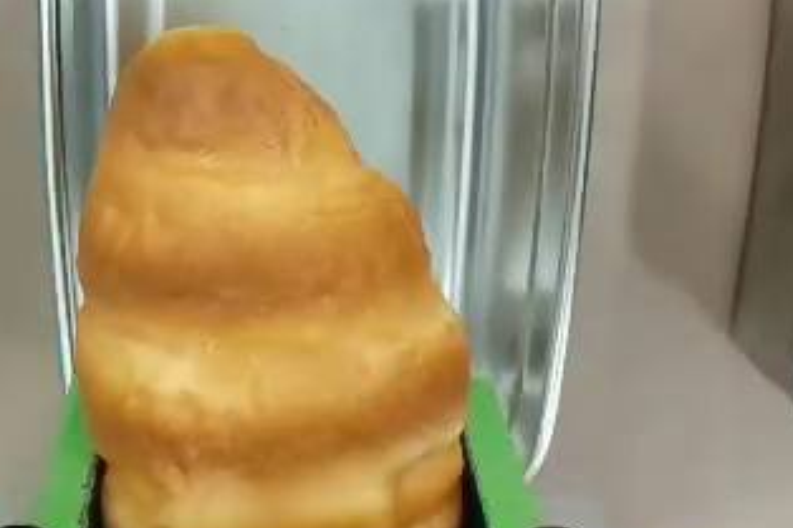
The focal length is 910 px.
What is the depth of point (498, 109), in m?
0.249
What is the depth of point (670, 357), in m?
0.308
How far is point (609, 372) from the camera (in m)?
0.304
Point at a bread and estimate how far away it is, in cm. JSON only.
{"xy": [271, 360], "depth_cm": 10.3}
